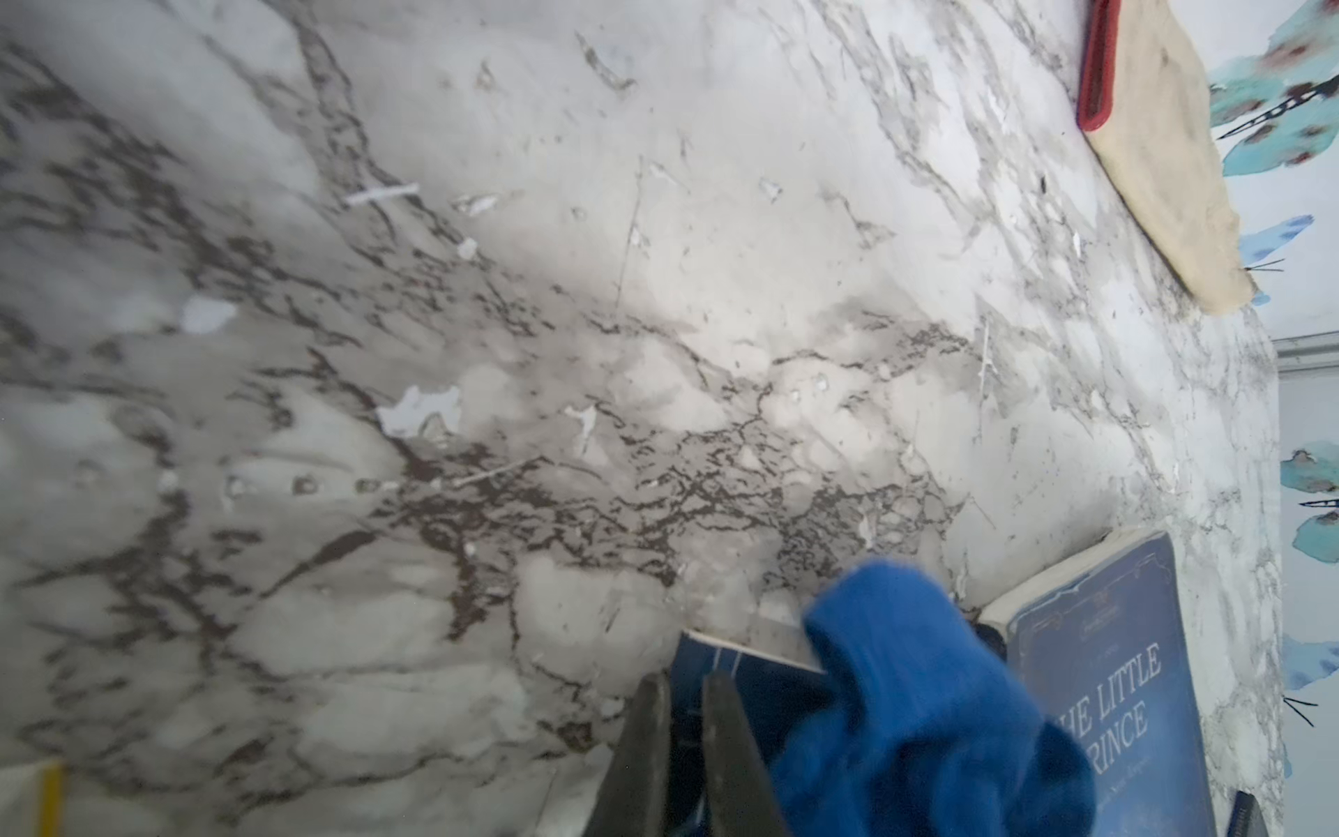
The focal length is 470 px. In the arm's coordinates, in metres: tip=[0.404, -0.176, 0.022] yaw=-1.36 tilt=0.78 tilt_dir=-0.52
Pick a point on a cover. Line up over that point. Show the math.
Cover: pixel (753, 674)
Spot straight below the gripper: (674, 691)
Error right in the image ≈ 0.014 m
Error up in the image ≈ 0.003 m
Image right, in the arm's axes = (cos(yaw), sin(yaw)) = (cos(-1.36), sin(-1.36)) = (0.209, -0.978)
Image up, in the arm's axes = (-sin(yaw), cos(yaw)) = (0.978, 0.209)
Move = error right · image right + error up · image up = 0.014 · (0.209, -0.978) + 0.003 · (0.978, 0.209) = (0.006, -0.013) m
Target = tip + move = (0.404, -0.176) + (0.006, -0.013) = (0.410, -0.189) m
Length of the move = √(0.006² + (-0.013)²) = 0.014 m
Lined up before the move (within 0.02 m)? 0.014 < 0.02, so yes
